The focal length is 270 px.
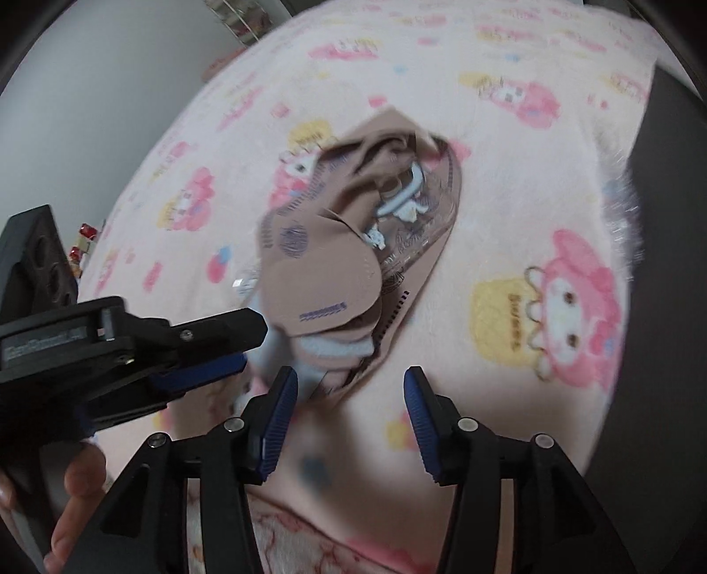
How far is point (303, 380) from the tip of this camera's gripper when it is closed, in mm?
27

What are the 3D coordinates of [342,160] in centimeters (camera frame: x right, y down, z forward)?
(-0.5, -9.2, 16.0)

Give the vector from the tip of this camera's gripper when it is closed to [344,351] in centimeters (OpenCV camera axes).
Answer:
(-0.4, -1.2, 0.0)

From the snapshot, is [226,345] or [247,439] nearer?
[247,439]

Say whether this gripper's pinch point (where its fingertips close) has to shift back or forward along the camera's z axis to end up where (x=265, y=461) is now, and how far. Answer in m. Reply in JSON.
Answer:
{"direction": "back", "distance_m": 0.060}

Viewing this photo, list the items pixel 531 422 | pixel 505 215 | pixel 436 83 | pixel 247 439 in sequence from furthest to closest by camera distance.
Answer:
pixel 436 83
pixel 505 215
pixel 531 422
pixel 247 439

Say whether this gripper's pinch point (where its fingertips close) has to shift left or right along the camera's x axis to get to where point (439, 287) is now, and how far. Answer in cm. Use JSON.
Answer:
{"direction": "right", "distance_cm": 4.5}

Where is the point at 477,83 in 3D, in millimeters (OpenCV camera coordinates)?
(118, -202, 170)

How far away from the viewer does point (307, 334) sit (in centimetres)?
12.9

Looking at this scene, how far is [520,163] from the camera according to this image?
0.136 m

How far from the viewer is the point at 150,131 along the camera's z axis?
3.225 feet

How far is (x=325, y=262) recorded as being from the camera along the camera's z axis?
13.2 centimetres

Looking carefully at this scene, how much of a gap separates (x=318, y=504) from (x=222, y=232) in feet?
0.701

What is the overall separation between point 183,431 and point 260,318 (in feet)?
0.434

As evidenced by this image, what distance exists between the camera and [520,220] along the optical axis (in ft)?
0.416

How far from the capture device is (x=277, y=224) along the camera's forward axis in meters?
0.144

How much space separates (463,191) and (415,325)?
8.7cm

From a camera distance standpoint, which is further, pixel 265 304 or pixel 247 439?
pixel 265 304

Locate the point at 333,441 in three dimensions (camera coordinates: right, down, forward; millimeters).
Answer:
(-8, 73, 130)

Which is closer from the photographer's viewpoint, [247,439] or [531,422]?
[247,439]

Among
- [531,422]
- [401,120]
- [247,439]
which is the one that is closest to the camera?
[247,439]

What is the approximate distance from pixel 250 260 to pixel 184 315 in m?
0.081

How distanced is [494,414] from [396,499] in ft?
0.213

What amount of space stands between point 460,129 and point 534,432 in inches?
7.84

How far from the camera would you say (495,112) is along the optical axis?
15.4cm

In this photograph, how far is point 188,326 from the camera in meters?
0.095

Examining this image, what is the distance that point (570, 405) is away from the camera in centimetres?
9.2
